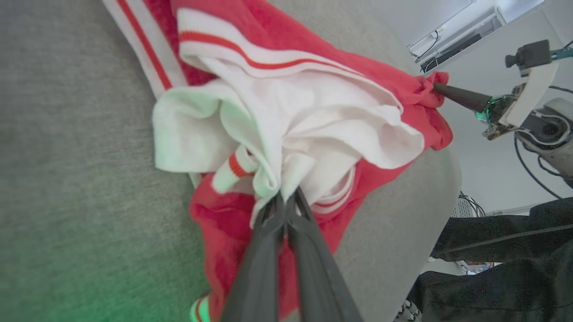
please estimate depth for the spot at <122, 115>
8.8 cm.
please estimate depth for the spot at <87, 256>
7.0 cm.
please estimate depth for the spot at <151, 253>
8.0 cm.
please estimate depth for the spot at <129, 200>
8.1 cm.
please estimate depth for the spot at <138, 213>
8.1 cm.
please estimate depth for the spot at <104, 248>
7.3 cm.
